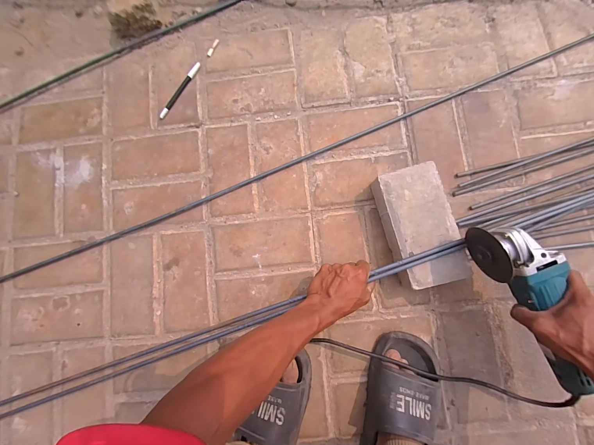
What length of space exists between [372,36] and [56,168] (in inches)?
29.37

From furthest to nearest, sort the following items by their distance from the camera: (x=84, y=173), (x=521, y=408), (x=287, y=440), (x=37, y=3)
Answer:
(x=37, y=3) > (x=84, y=173) > (x=521, y=408) > (x=287, y=440)

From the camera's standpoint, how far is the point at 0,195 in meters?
0.56

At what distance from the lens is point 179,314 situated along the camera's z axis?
1.651 feet

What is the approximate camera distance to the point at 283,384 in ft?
1.39

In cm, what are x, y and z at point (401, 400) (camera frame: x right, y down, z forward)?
(16.6, 28.2, 40.8)

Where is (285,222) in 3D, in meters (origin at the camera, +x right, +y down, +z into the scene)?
(-0.022, 0.000, 0.514)

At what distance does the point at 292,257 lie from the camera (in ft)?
1.66

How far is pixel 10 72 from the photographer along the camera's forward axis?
1.988 ft

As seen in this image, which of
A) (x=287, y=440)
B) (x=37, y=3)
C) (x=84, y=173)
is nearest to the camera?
(x=287, y=440)

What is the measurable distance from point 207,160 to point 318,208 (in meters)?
0.25

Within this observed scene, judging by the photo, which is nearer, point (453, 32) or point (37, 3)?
point (453, 32)

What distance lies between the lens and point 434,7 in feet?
1.86

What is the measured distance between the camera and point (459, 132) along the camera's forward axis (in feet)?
1.71

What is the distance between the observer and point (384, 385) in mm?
423

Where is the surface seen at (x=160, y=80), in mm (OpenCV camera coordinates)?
(-304, -314, 572)

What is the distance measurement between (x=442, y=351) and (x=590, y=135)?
51.0 centimetres

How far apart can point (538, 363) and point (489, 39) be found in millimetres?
646

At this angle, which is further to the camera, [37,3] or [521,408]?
[37,3]

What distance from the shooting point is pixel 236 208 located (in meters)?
0.52

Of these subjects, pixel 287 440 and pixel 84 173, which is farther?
pixel 84 173

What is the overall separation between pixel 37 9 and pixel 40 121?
30.0cm

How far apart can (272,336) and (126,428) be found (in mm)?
155
